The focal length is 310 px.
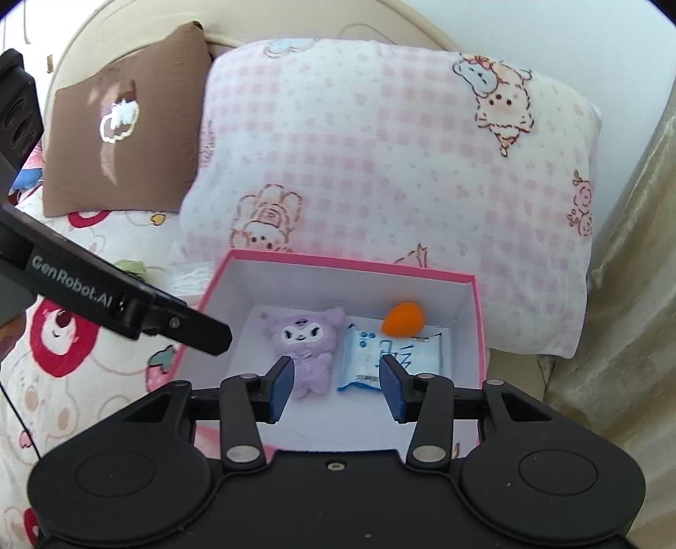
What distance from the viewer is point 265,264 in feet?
1.22

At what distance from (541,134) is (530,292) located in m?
0.20

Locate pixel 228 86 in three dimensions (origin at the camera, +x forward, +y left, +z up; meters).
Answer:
(0.379, 0.161, 0.296)

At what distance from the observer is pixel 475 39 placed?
31.7 centimetres

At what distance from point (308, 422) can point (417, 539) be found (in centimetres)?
30.9

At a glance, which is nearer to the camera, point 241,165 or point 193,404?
point 193,404

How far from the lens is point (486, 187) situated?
339 millimetres

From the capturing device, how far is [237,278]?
380mm

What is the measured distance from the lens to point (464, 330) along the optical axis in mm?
328

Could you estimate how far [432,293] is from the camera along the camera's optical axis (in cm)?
35.2

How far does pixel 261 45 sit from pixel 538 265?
0.50 m

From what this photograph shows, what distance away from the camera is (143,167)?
49.1cm

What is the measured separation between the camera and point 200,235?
17.44 inches

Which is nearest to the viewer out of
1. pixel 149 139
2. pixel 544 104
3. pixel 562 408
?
pixel 544 104

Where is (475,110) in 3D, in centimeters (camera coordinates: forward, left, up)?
(31.4, -16.9, 21.4)

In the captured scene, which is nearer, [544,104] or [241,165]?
[544,104]

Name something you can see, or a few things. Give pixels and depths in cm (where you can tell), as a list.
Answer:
- printed bedspread (63,380)
- brown cushion (122,122): 43.7 cm

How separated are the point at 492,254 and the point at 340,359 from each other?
225 millimetres
